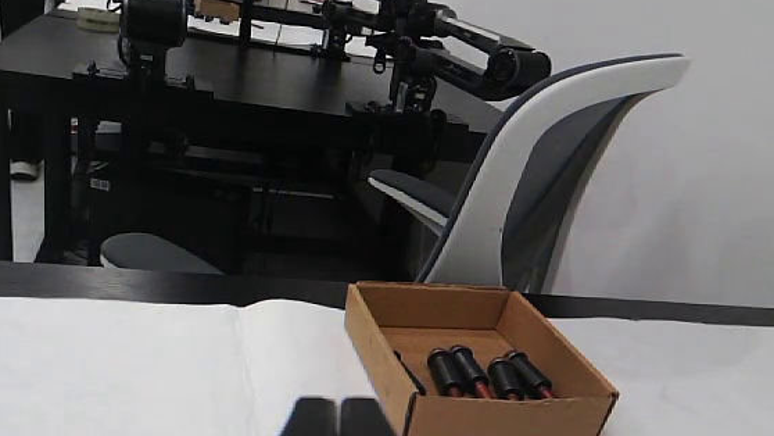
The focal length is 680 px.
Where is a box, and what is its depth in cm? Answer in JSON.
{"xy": [408, 320], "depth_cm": 58.6}
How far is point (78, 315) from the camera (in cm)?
51.7
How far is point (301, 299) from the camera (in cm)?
60.8
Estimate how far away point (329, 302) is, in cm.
61.2
